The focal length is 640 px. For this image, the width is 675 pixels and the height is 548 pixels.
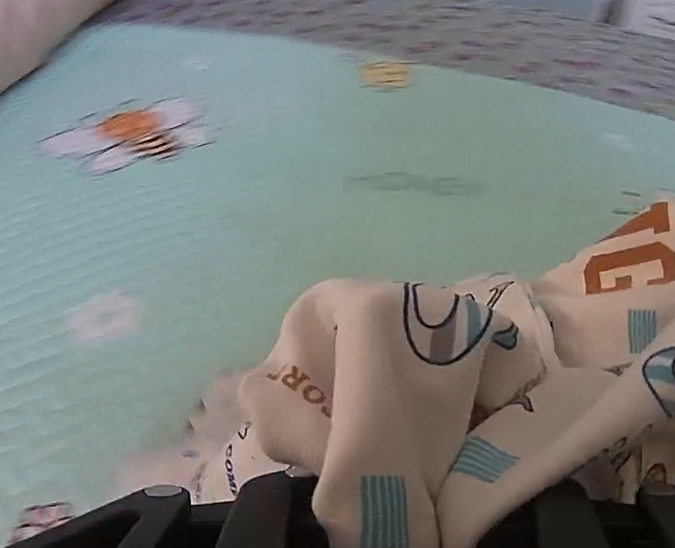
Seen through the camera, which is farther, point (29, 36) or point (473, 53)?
point (473, 53)

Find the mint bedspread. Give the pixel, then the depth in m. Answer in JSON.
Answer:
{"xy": [94, 258], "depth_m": 0.446}

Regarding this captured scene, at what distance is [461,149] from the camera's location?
0.673m

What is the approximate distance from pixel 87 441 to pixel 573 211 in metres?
0.484

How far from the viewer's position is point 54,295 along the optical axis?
0.409m

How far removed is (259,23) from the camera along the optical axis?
3.247 ft

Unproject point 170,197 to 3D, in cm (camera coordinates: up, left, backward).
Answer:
(6.5, 14.1, -52.4)

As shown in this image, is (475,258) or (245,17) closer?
(475,258)

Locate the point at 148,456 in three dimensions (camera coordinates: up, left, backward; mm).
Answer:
(-95, 102, -320)

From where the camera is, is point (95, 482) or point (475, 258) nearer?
point (95, 482)

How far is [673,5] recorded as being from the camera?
2.124 m

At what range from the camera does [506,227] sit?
1.820ft

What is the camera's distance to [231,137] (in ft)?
2.048

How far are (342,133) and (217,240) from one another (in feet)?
0.775

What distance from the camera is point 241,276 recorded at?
0.455 m

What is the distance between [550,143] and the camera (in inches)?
28.60

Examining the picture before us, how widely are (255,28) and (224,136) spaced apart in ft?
1.388

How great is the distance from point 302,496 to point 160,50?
2.715 ft

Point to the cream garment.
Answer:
(602, 360)
